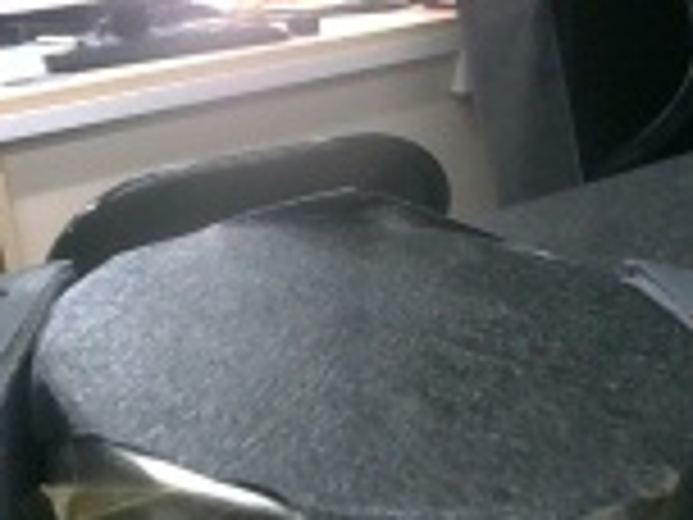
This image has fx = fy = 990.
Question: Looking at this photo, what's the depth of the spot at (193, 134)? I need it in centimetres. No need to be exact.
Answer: 163 cm

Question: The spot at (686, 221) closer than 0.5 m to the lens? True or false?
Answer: true

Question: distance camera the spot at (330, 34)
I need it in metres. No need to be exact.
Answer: 1.76 m

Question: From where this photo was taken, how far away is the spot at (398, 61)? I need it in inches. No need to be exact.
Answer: 71 in

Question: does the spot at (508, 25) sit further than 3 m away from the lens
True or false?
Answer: false

